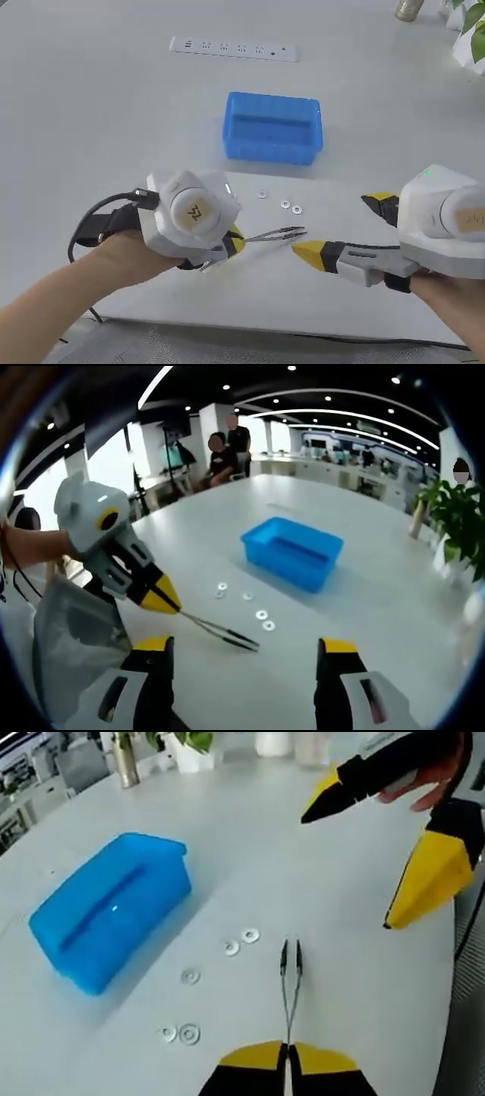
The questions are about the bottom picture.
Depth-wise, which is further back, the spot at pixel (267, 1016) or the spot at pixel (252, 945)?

the spot at pixel (252, 945)

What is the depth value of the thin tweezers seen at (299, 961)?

20.4 cm

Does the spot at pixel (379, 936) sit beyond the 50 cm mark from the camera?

no

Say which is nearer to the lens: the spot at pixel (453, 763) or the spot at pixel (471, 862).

the spot at pixel (471, 862)

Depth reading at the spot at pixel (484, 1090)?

9.4 cm

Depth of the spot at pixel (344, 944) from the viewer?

20.9 cm

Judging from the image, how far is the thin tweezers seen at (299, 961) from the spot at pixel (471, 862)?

14.8 cm

